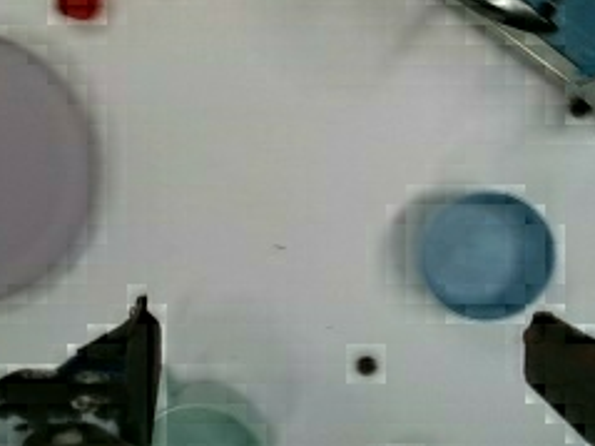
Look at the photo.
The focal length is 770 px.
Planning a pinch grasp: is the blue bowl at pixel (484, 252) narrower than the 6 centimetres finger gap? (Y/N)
N
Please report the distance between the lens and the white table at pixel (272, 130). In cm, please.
around 60.6 centimetres
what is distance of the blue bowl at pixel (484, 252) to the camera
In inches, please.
around 23.6 inches
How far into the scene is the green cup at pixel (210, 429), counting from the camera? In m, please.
around 0.591 metres
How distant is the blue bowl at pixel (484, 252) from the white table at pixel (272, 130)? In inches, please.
around 7.5 inches
